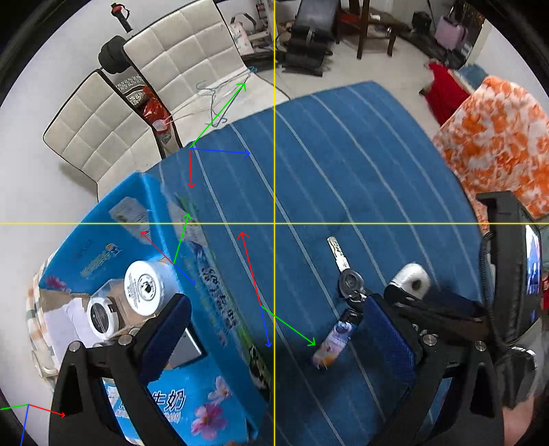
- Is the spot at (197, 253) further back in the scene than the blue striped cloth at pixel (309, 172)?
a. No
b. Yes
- a
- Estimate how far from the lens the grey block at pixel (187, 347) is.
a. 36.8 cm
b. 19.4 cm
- b
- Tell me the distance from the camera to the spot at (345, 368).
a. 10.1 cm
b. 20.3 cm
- b
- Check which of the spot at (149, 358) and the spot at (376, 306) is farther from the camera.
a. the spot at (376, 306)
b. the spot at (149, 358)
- a
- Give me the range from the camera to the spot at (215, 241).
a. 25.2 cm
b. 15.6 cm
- a
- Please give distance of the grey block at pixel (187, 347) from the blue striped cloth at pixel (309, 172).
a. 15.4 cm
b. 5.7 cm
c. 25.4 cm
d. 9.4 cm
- c
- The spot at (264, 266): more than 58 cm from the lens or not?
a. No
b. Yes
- a
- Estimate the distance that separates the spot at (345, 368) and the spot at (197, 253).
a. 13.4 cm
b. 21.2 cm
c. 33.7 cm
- b
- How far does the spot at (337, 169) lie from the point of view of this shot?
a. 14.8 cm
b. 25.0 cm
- b
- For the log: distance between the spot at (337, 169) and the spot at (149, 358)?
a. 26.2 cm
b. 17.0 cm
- a
